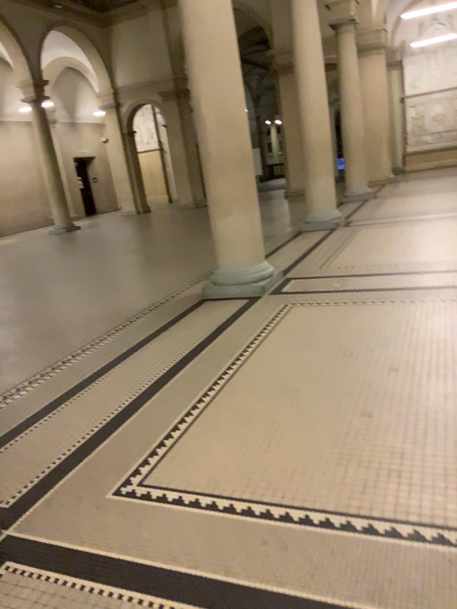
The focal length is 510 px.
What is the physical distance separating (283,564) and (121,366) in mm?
2306

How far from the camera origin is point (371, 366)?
315 centimetres

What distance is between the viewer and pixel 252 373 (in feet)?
10.8

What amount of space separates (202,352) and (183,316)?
3.38 feet

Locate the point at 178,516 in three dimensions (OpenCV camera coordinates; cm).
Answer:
(-20, 88, 205)

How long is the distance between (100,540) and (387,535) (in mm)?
1089

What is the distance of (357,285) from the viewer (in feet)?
15.9

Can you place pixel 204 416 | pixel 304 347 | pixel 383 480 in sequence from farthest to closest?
pixel 304 347 → pixel 204 416 → pixel 383 480

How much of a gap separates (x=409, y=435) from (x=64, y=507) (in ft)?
5.23

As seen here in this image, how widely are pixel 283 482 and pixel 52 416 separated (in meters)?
1.62

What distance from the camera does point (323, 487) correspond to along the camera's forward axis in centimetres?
208

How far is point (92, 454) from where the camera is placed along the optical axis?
2.60 metres

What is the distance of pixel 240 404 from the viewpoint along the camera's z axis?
9.50ft

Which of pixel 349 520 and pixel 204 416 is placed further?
pixel 204 416

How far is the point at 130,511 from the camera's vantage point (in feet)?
6.95

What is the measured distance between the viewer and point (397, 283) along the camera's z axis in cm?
472

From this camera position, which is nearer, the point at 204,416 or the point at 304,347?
the point at 204,416

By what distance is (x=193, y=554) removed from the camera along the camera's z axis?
183 centimetres

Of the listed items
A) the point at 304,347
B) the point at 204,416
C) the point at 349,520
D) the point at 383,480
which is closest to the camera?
the point at 349,520

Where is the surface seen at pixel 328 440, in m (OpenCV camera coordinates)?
(0.48, 0.68, 2.42)

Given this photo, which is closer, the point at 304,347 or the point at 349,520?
the point at 349,520

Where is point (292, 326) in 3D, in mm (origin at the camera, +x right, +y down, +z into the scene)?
(524, 225, 4055)

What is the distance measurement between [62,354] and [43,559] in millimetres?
2475
